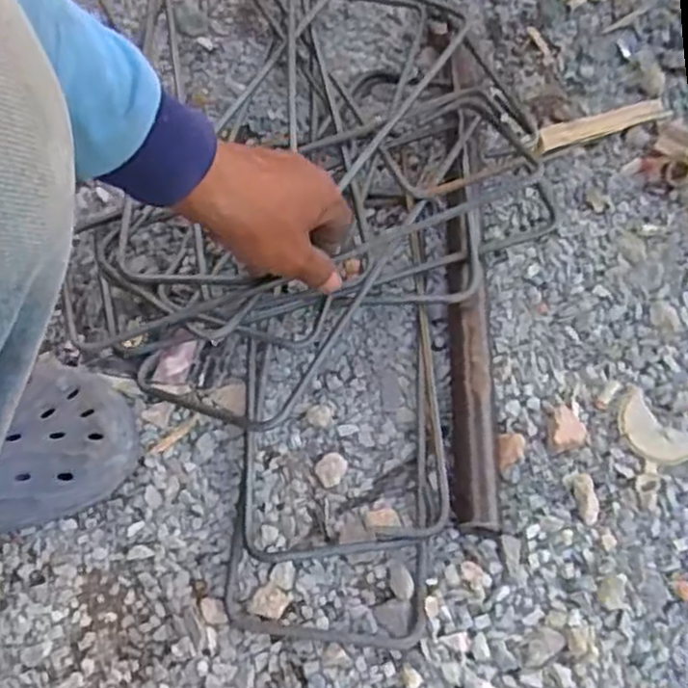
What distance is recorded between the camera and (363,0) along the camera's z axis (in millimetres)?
704

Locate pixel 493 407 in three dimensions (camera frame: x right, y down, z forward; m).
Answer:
(0.109, 0.046, 0.537)

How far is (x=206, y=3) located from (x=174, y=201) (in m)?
0.419

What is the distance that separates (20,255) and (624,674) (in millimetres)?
443

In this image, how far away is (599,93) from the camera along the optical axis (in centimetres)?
68.7

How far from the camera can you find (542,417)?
20.94 inches

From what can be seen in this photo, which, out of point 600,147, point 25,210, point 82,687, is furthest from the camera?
point 600,147

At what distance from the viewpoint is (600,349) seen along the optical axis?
22.12 inches

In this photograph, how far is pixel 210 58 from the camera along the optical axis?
67.5cm

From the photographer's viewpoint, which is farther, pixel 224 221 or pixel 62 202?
pixel 224 221

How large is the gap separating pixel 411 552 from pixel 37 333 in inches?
12.19

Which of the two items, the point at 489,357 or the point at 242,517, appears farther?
the point at 489,357

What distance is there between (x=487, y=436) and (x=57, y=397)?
0.938 ft

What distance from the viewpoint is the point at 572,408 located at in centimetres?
53.6

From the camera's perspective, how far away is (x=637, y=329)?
1.870 ft

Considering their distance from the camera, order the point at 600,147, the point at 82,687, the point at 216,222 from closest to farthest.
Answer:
the point at 216,222 → the point at 82,687 → the point at 600,147

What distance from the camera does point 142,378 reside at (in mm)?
528

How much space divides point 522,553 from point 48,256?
385mm

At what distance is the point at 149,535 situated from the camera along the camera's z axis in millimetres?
490

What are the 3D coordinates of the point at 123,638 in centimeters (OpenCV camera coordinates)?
(-13.9, 18.6, 46.5)

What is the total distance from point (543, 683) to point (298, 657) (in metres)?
0.153

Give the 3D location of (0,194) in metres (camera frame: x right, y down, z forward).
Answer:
(-0.078, -0.034, 0.168)
